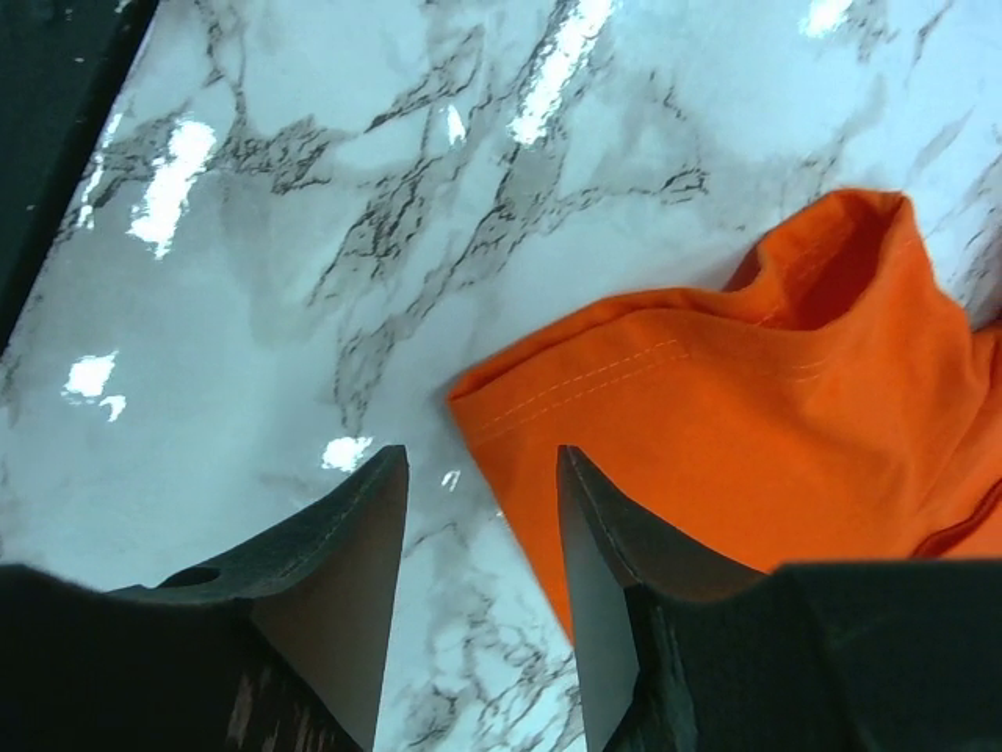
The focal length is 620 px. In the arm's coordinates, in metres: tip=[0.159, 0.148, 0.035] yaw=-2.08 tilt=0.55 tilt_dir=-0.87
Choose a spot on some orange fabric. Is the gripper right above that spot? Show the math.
Orange fabric: pixel (805, 414)
Spot straight below the gripper: (465, 423)
Gap right in the picture ~ 0.099 m
Gap up in the picture ~ -0.002 m
Picture right, in the arm's axes = (cos(yaw), sin(yaw)) = (cos(-2.08), sin(-2.08)) = (-0.487, -0.873)
Picture up, in the arm's axes = (-sin(yaw), cos(yaw)) = (0.873, -0.487)
Move = gap right * picture right + gap up * picture up = 0.099 * (-0.487, -0.873) + (-0.002) * (0.873, -0.487) = (-0.050, -0.085) m
New position = tip + move = (0.159, 0.148) + (-0.050, -0.085) = (0.109, 0.063) m
Length of the move = sqrt((-0.050)**2 + (-0.085)**2) = 0.099 m
Lined up (within 0.02 m)? 0.099 >= 0.02, so no
